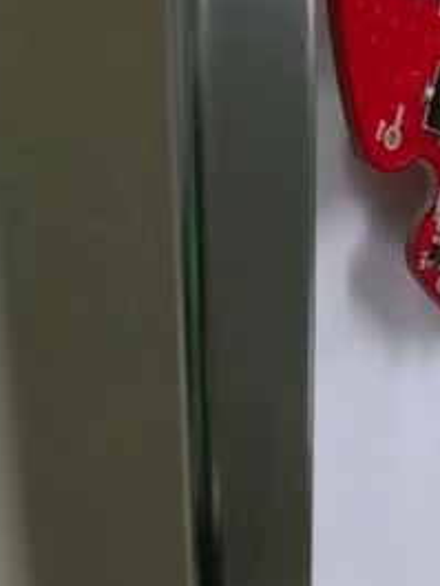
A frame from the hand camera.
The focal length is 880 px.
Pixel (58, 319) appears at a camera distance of 4.4 inches.
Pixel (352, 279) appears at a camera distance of 5.1 inches.
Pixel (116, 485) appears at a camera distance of 4.6 inches.
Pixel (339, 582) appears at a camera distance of 5.5 inches.
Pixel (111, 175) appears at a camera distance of 4.4 inches.
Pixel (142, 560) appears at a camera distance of 4.8 inches.
